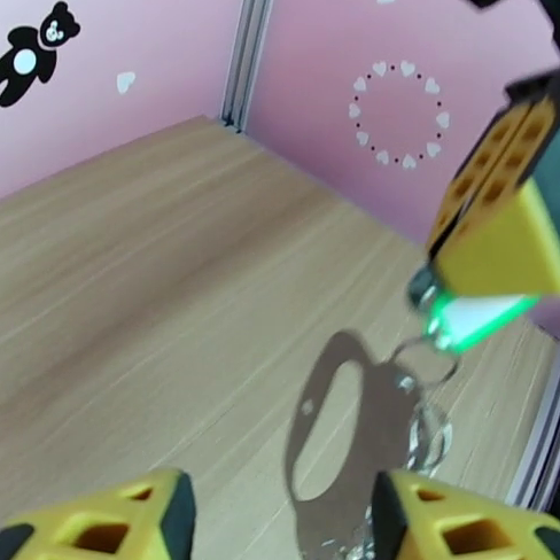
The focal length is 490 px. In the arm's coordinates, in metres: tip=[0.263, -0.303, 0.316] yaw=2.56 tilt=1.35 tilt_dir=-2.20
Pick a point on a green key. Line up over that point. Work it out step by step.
Green key: at (472, 320)
Where the gripper would land: below the image
Gap right in the image ≈ 0.058 m
Gap up in the image ≈ 0.057 m
Image right, in the arm's axes = (cos(yaw), sin(yaw)) = (cos(2.56), sin(2.56)) = (-0.836, 0.549)
Image up, in the arm's axes = (-sin(yaw), cos(yaw)) = (-0.549, -0.836)
Move = gap right × image right + gap up × image up = 0.058 × (-0.836, 0.549) + 0.057 × (-0.549, -0.836) = (-0.080, -0.016) m
Goal = tip + move = (0.263, -0.303) + (-0.080, -0.016) = (0.183, -0.319) m
Distance to move = √((-0.080)² + (-0.016)²) = 0.082 m
Lined up to begin with (within 0.02 m)? 0.082 ≥ 0.02, so no
